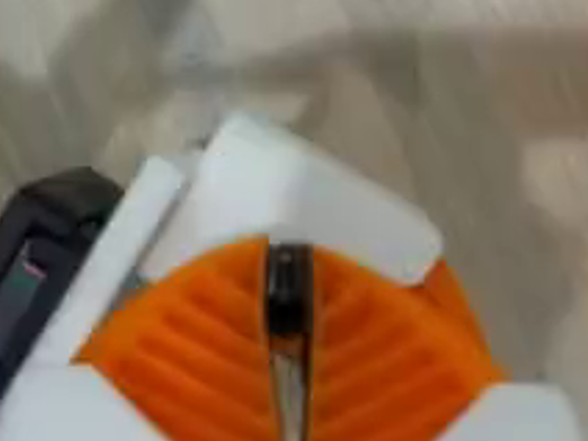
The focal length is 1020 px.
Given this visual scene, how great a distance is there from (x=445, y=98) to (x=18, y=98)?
6.43 inches

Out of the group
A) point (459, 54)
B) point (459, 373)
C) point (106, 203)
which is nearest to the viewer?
point (459, 373)

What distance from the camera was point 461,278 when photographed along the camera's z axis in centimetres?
38.6

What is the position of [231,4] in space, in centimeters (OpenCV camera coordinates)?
(-2.3, -8.1, 38.0)

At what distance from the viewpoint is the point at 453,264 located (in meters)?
0.39

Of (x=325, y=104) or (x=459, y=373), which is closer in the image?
(x=459, y=373)

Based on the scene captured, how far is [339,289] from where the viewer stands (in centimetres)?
16.4

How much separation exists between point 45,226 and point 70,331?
0.02 meters

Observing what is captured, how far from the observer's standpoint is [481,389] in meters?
0.14

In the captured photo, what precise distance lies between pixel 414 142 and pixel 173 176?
0.618 feet

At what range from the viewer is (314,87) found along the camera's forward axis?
38.1cm

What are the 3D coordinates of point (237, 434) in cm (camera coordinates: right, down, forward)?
(-0.8, 2.9, 13.5)

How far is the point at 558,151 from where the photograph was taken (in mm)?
376

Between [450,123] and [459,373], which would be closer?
[459,373]

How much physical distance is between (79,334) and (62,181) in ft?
0.11

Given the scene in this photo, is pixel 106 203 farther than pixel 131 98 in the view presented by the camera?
No

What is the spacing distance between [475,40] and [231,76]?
0.09 meters

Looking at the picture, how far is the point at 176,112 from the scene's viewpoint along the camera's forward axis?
1.270 feet

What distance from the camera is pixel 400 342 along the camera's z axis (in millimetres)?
151

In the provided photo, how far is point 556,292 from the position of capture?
15.10 inches

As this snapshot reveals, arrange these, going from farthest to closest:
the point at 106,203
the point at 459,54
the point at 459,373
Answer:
the point at 459,54
the point at 106,203
the point at 459,373

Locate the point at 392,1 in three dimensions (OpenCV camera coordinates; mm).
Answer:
(36, -80, 374)

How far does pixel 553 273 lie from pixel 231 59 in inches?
5.72
